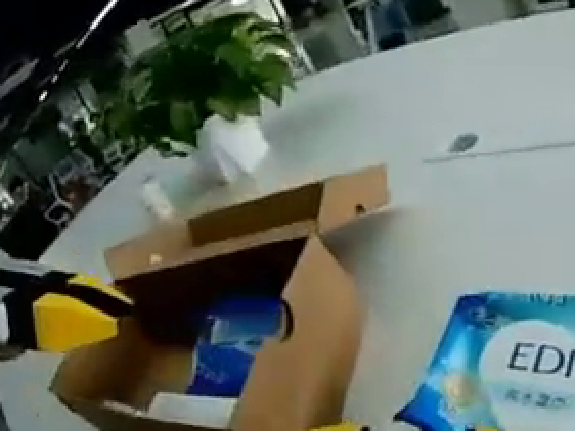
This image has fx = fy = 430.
The spot at pixel (105, 27) appears at a camera distance of 5.741 m.
The estimated depth of the spot at pixel (48, 311) from the camera is 0.208 m.
The range from the camera to the spot at pixel (569, 156) is 0.357 m.
Seen from the camera, the spot at pixel (465, 209) lies at a depth of 0.385 m.
The distance of the spot at pixel (569, 156) from the spot at pixel (281, 56) is about 0.513 m.
The spot at pixel (183, 352) is at a depth of 0.446 m.
Weighing the spot at pixel (373, 331) against the spot at pixel (281, 56) for camera distance, the nearer is the spot at pixel (373, 331).
